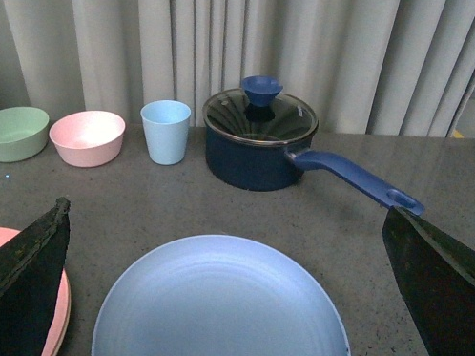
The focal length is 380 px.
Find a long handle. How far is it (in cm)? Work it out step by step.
Pixel: (307, 159)
Opposite edges: (298, 152), (424, 208)
Size in the image = sqrt((424 - 298)^2 + (208 - 152)^2) = 138 px
Physical size ≈ 15.8 cm
Distance = focal length * physical size / size in the image = 380 * 15.8 / 138 = 43.5 cm
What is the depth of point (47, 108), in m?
0.699
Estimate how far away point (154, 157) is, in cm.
59.4
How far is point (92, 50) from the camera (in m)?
0.618
